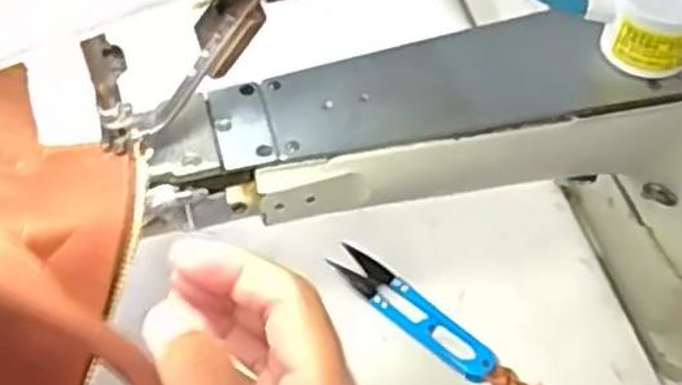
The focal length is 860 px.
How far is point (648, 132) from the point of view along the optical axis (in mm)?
352

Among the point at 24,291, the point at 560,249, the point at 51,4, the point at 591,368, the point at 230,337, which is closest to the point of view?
the point at 51,4

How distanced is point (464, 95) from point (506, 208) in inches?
5.38

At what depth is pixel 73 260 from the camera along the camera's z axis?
0.293 meters

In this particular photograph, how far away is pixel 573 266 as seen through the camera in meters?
0.452

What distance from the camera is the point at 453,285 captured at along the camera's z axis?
449mm

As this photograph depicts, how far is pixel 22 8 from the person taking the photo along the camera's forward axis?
20.5cm

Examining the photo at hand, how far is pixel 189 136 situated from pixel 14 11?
5.07 inches

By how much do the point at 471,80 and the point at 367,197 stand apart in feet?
0.219

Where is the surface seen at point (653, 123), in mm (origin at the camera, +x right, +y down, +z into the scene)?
(125, -28, 350)

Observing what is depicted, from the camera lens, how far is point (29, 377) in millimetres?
290

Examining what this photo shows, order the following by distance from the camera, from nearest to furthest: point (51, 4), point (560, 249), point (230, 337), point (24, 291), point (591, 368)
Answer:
point (51, 4)
point (24, 291)
point (230, 337)
point (591, 368)
point (560, 249)

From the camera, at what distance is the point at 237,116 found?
339 millimetres

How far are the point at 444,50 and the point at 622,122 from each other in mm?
78

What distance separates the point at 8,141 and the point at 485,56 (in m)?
0.195

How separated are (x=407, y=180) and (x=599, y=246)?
181 mm

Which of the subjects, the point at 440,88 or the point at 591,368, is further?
the point at 591,368

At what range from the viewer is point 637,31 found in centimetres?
33.9

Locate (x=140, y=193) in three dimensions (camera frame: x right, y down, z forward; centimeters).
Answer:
(-7.4, 0.0, 31.5)

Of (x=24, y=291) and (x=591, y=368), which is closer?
(x=24, y=291)

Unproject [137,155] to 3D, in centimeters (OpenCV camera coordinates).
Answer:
(-7.6, -1.4, 32.0)

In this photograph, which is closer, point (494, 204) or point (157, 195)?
point (157, 195)

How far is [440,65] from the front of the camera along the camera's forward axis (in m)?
0.360
